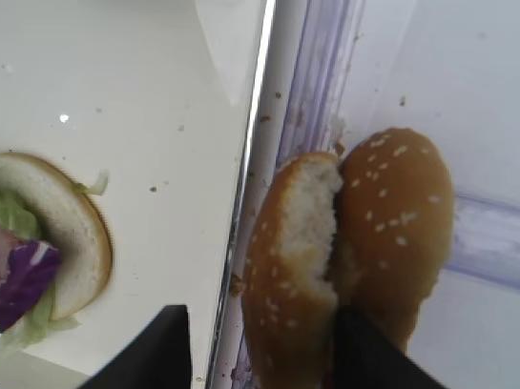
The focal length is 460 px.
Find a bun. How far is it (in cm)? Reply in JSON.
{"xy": [72, 226], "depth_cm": 22.6}
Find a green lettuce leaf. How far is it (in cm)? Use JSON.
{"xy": [3, 209], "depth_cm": 21.1}
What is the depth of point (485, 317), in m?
0.201
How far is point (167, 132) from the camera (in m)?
0.207
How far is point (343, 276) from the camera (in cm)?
13.1
